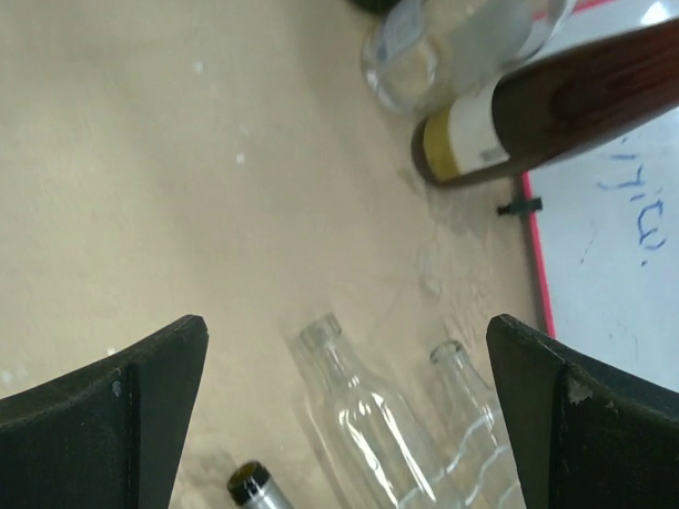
If something is placed just right of the wine bottle at pixel (608, 83) in the picture, is it on the side of the wine bottle at pixel (608, 83) that faces the black cap at pixel (246, 482)?
=> no
After rotating the image 180 degrees, would the wine bottle at pixel (608, 83) be shown higher than the black cap at pixel (246, 482)?
=> no
If this image were a map with north pointing down, which of the black cap at pixel (246, 482) or the wine bottle at pixel (608, 83) would lie further north?
=> the black cap
If the black cap at pixel (246, 482) and the wine bottle at pixel (608, 83) swapped places, which way would the wine bottle at pixel (608, 83) have to move across the image, left or right?
=> left
